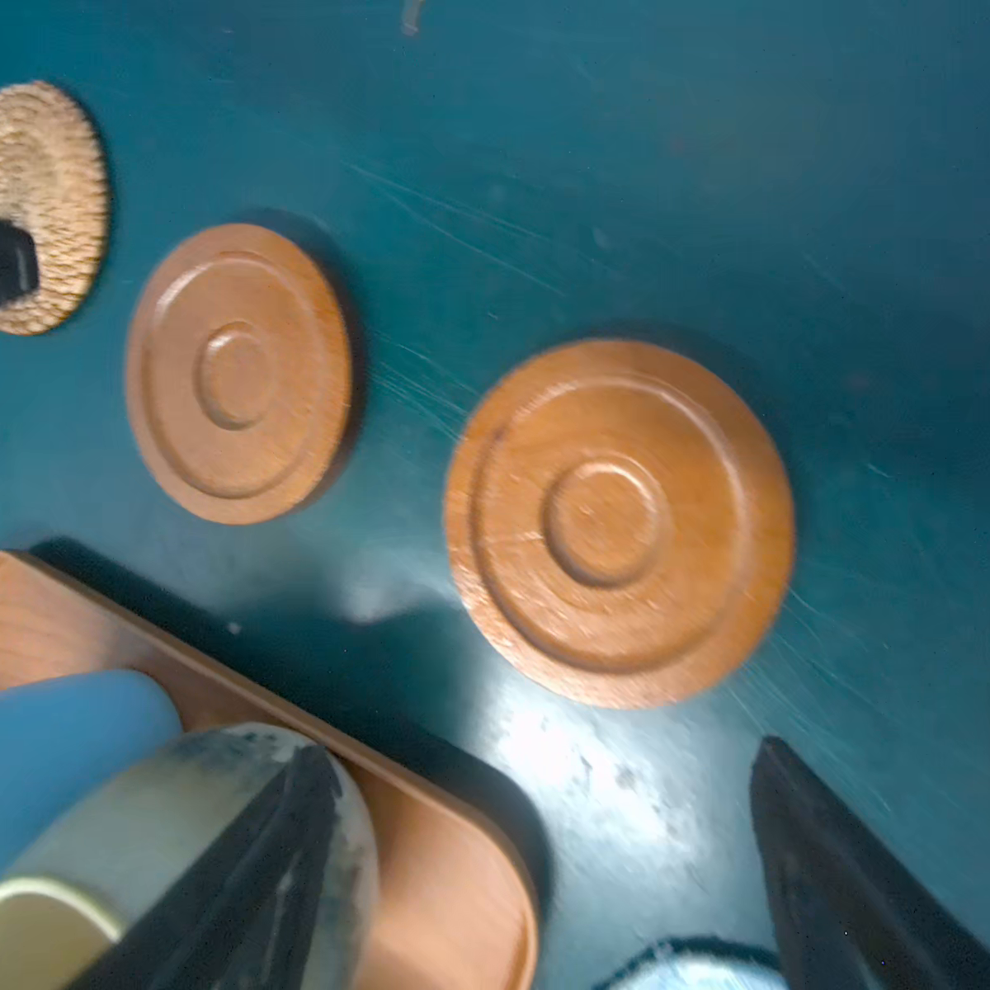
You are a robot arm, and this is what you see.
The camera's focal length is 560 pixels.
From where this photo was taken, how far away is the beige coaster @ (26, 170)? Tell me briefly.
The depth is 0.253m.
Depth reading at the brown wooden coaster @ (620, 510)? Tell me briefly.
It's about 0.176m away.
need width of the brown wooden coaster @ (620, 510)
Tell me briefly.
Probably around 0.108m.
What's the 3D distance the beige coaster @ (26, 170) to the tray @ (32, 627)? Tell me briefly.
Close to 0.199m.
